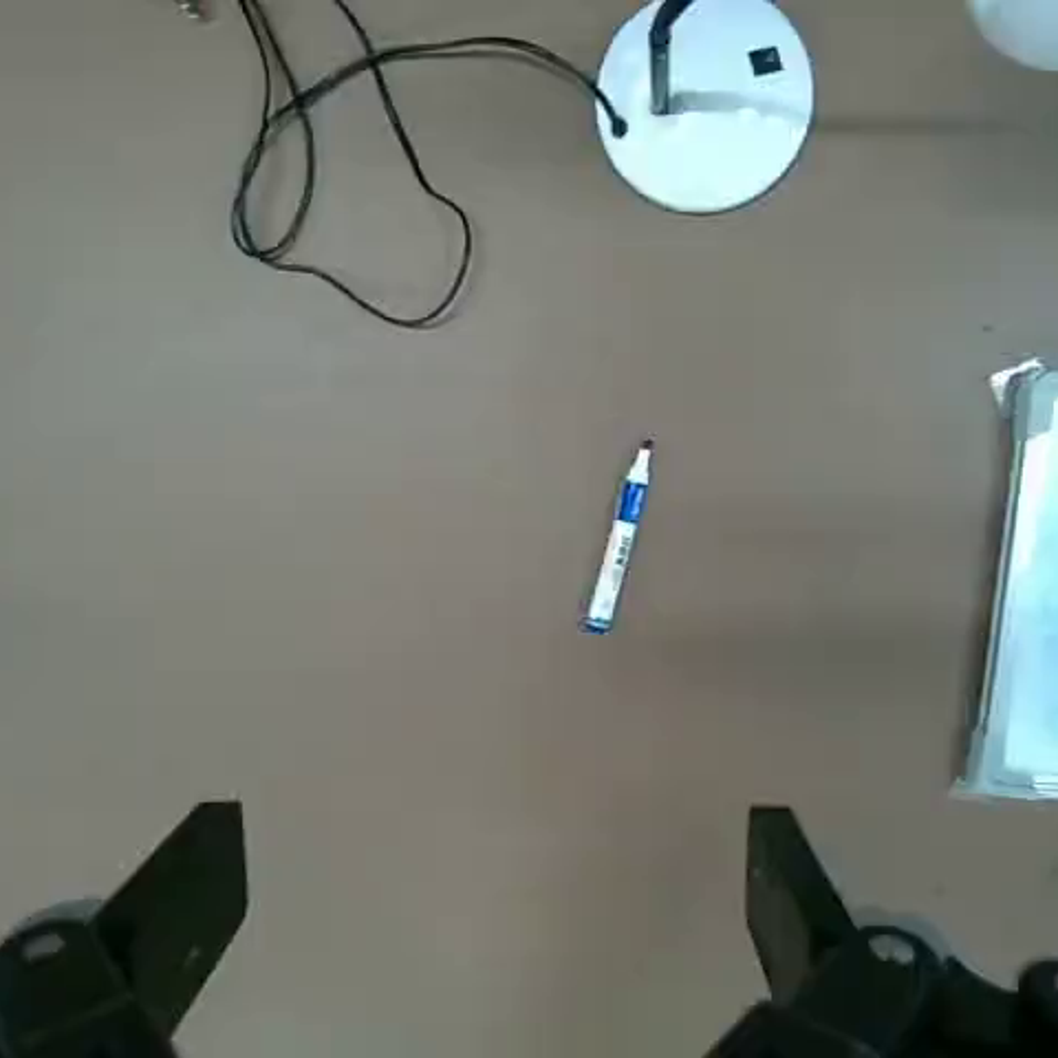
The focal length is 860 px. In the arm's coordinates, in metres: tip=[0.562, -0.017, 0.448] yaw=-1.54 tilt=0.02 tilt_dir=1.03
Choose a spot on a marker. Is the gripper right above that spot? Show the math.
Marker: pixel (620, 545)
Where the gripper would land: (558, 541)
Offset right in the image ~ 0.043 m
Offset up in the image ~ -0.001 m
Image right, in the arm's axes = (cos(yaw), sin(yaw)) = (cos(-1.54), sin(-1.54)) = (0.031, -1.000)
Image up, in the arm's axes = (-sin(yaw), cos(yaw)) = (1.000, 0.031)
Move = offset right * image right + offset up * image up = 0.043 * (0.031, -1.000) + (-0.001) * (1.000, 0.031) = (0.000, -0.043) m
New position = tip + move = (0.562, -0.017) + (0.000, -0.043) = (0.562, -0.060) m
Distance to move = sqrt(0.000**2 + (-0.043)**2) = 0.043 m
Lined up (within 0.02 m)? 0.043 >= 0.02, so no
